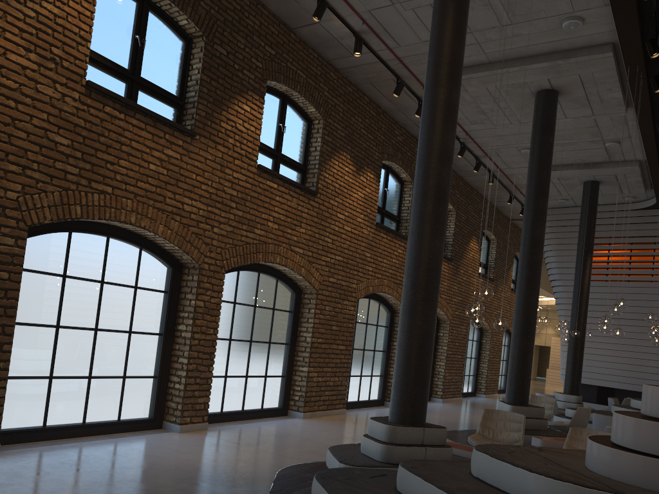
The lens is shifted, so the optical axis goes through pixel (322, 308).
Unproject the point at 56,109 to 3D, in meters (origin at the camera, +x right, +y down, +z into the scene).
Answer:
(-2.70, -2.02, 5.75)

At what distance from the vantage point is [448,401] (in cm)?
1580

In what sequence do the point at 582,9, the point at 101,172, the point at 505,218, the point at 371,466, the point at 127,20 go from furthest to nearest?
the point at 505,218 > the point at 582,9 > the point at 127,20 > the point at 101,172 > the point at 371,466

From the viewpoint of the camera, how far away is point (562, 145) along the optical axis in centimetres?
1227

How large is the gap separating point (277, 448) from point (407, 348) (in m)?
2.53

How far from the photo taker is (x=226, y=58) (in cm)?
767

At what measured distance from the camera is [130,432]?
23.5ft

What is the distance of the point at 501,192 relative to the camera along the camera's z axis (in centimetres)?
1644

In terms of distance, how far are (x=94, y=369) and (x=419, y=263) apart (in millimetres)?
4009

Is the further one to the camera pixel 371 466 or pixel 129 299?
pixel 129 299

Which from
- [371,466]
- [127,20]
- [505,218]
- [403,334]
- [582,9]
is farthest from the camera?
[505,218]

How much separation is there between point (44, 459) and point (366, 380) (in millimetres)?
7895

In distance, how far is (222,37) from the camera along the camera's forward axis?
7.58 meters

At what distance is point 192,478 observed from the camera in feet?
17.8

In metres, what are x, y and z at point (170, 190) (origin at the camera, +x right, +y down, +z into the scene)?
(-1.89, -1.47, 7.03)

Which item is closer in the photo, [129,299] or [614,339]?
[129,299]

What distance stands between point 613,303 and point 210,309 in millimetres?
13014

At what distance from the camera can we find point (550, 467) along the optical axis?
319cm

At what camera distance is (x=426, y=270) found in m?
5.65

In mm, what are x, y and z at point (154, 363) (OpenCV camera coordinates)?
(-2228, 731, 7490)

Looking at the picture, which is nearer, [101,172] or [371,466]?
[371,466]

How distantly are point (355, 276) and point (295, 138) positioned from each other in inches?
114

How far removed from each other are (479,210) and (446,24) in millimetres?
11559
